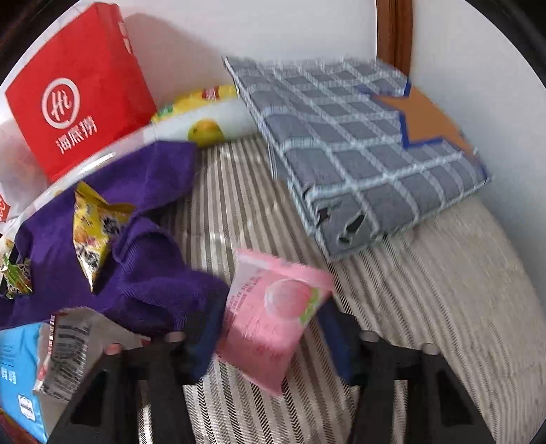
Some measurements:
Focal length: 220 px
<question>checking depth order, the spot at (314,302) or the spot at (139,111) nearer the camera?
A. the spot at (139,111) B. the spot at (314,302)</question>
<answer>B</answer>
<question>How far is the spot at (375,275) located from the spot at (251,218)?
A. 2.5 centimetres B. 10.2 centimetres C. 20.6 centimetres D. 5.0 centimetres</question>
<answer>B</answer>
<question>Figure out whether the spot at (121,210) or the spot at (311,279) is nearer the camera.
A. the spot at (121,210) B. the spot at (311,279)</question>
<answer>B</answer>
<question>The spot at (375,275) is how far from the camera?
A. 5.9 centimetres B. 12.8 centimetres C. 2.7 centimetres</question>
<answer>B</answer>
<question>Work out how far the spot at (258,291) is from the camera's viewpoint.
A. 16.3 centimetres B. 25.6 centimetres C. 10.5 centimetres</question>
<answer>C</answer>
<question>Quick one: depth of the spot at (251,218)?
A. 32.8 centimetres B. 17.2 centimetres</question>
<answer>B</answer>
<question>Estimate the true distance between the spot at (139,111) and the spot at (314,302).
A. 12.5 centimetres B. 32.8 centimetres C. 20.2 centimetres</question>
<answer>B</answer>
